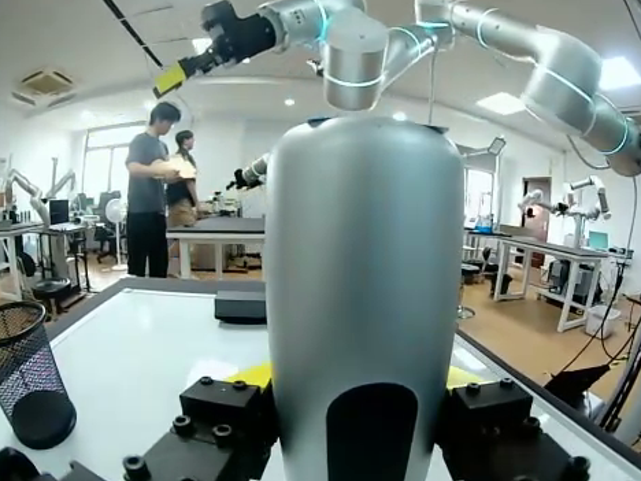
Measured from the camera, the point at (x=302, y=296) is 7.0cm away.
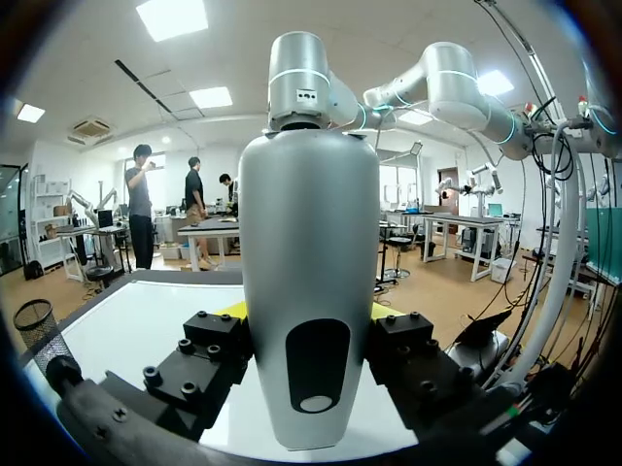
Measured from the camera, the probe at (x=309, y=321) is 6.9cm away.
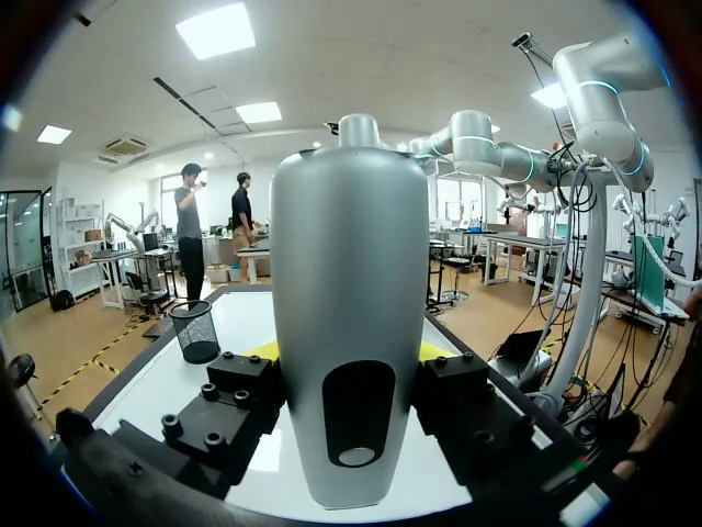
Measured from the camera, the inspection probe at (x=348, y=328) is 6.8cm away.
